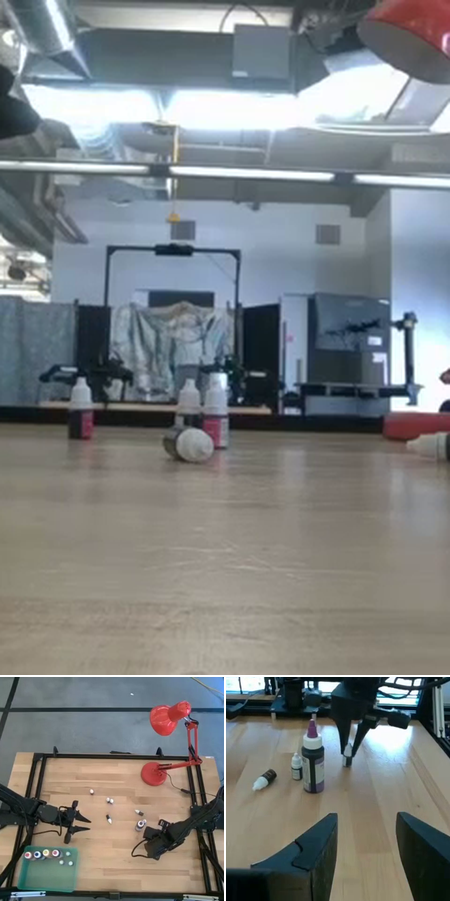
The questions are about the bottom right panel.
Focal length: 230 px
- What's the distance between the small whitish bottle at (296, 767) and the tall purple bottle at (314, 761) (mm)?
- about 61 millimeters
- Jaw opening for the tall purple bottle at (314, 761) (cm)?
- about 3.3 centimeters
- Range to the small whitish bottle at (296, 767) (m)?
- about 0.388 meters
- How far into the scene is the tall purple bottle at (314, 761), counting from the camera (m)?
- about 0.338 meters
